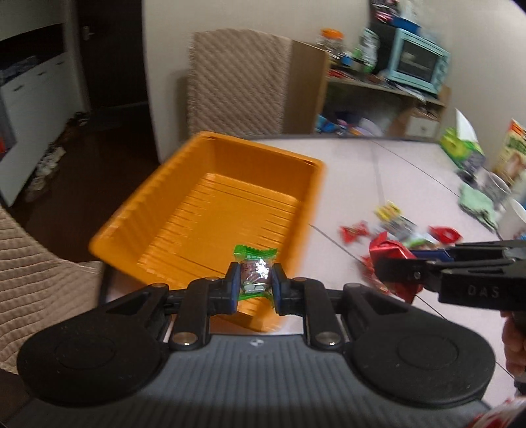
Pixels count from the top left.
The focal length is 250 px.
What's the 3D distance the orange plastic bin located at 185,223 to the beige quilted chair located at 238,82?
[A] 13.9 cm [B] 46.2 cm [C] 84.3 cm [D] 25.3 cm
C

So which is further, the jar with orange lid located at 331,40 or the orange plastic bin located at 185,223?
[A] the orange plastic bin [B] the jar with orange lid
B

